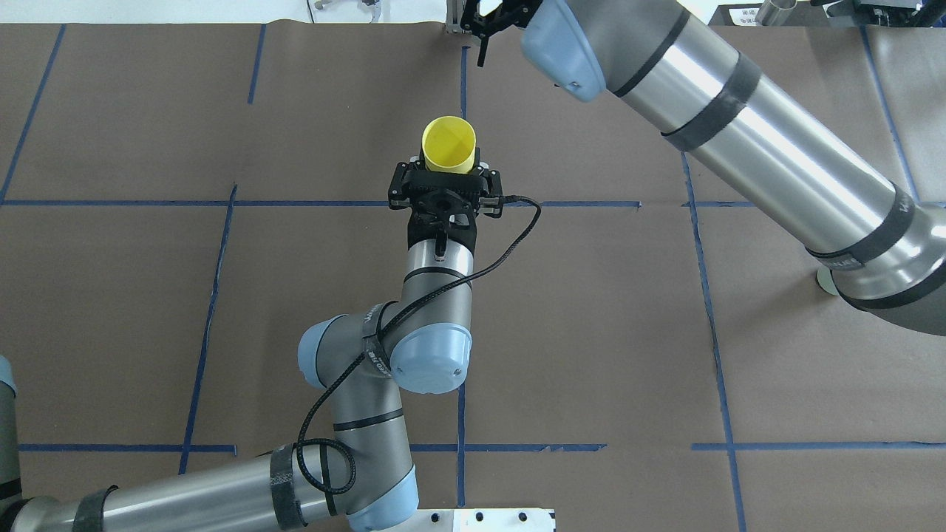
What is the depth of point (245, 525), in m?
0.490
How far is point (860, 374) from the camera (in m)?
0.797
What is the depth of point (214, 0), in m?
1.203
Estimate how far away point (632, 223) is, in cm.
89.0
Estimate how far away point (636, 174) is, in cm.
92.5
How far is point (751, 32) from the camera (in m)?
1.034
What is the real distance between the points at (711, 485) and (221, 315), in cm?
78.3
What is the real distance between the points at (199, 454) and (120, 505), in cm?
28.5
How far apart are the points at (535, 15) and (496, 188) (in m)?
0.282
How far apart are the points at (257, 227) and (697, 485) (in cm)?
79.7
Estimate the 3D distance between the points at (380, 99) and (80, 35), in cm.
62.1
